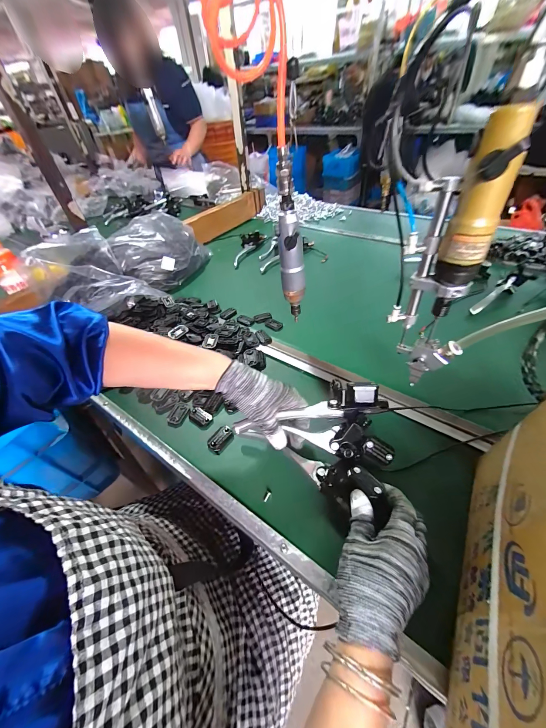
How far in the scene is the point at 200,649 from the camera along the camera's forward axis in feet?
0.881

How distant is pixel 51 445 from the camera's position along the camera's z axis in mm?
508

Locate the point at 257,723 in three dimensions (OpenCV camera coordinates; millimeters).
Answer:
(-17, 403, 294)

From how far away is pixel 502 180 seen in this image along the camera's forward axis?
0.715 ft

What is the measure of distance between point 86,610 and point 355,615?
0.652ft

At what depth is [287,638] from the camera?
1.198ft

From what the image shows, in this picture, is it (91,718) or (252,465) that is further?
(252,465)

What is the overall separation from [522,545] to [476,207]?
0.919 feet

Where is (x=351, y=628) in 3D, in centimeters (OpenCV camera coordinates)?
(6.4, 21.4, 21.3)

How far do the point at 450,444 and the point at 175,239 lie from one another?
2.627 feet

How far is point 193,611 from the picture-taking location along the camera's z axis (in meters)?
0.291

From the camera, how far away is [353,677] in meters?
0.196

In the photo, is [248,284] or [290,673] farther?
[248,284]

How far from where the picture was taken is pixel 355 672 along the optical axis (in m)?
0.197

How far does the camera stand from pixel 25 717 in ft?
0.412

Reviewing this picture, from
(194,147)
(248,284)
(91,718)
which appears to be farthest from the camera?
(194,147)

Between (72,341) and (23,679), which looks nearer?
(23,679)

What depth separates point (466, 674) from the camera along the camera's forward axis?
0.209m

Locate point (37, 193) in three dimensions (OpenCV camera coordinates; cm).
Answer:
(-109.9, -79.7, 122.5)

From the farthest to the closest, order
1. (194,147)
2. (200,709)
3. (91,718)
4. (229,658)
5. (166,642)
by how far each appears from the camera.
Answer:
(194,147), (229,658), (200,709), (166,642), (91,718)

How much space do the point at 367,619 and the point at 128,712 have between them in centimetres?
17.2

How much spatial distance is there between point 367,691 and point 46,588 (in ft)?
0.755

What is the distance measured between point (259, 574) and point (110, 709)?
31.3cm
